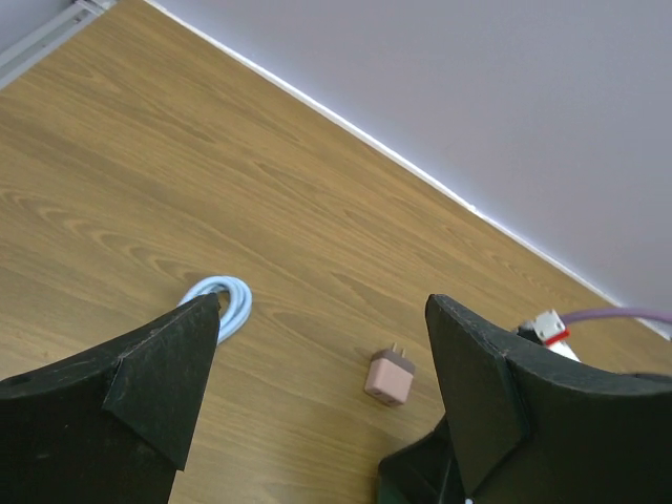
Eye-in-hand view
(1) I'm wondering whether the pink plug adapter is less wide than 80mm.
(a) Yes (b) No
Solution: (a)
